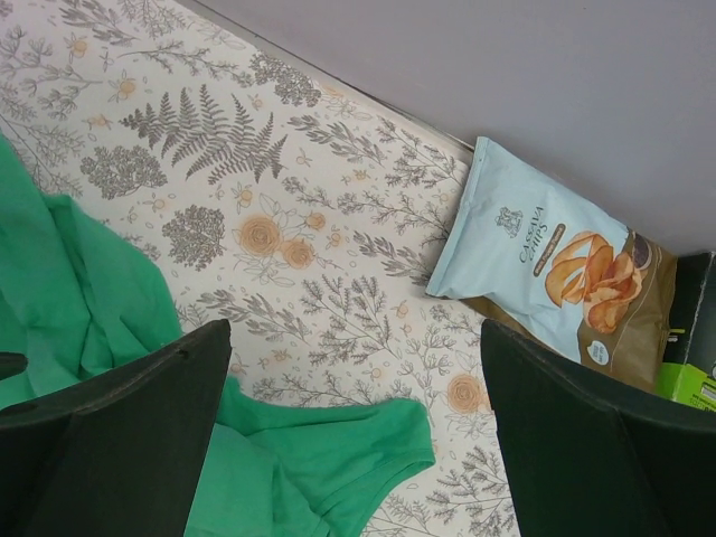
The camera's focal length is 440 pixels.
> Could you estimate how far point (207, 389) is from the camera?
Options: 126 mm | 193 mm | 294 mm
126 mm
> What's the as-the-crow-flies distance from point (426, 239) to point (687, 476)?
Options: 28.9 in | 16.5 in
16.5 in
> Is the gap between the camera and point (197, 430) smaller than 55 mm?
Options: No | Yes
No
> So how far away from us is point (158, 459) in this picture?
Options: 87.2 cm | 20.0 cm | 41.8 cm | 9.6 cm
9.6 cm
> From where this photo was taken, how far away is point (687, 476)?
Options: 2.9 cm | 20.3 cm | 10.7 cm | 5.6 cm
5.6 cm
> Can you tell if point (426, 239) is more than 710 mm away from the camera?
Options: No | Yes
No
